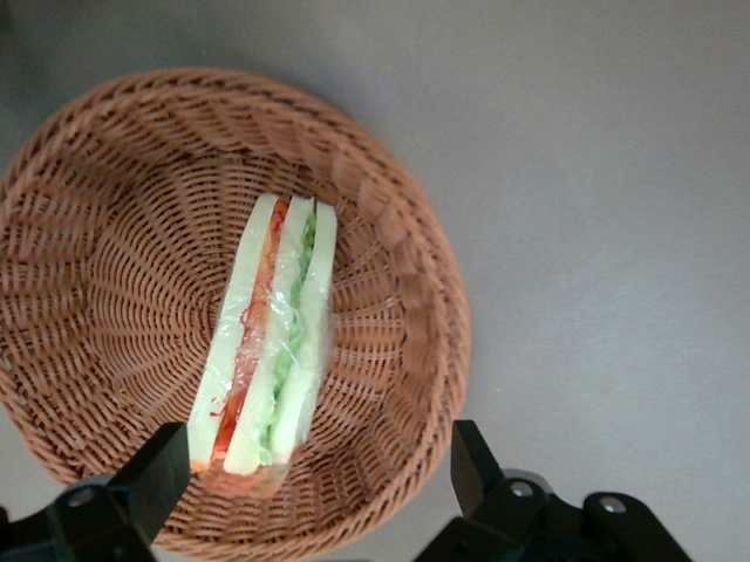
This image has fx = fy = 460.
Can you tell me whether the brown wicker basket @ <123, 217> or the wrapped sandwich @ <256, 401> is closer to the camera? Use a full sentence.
Of the brown wicker basket @ <123, 217> and the wrapped sandwich @ <256, 401>, the shallower in depth is the wrapped sandwich.

